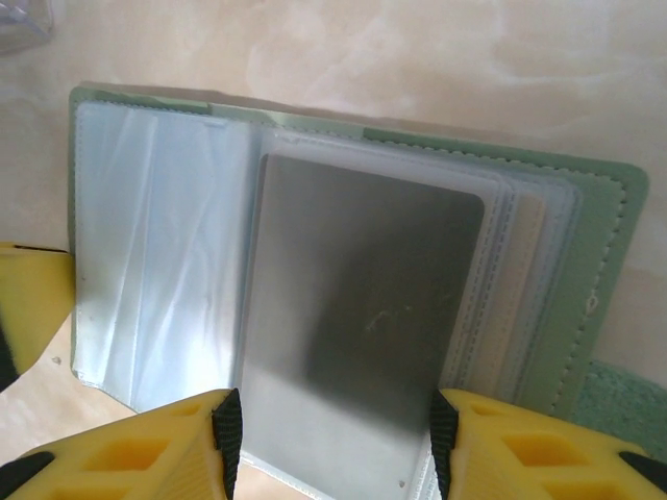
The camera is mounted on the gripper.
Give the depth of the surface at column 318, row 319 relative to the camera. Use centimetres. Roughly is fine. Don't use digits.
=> eleven centimetres
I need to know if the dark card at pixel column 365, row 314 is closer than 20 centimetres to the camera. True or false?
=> true
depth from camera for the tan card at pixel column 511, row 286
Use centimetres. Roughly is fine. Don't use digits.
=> nine centimetres
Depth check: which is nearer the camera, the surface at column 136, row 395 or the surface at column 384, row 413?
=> the surface at column 384, row 413
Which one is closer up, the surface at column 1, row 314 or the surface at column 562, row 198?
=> the surface at column 562, row 198
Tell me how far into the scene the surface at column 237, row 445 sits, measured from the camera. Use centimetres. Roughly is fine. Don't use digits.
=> nine centimetres
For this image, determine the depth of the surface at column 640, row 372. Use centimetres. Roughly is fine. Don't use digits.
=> eight centimetres
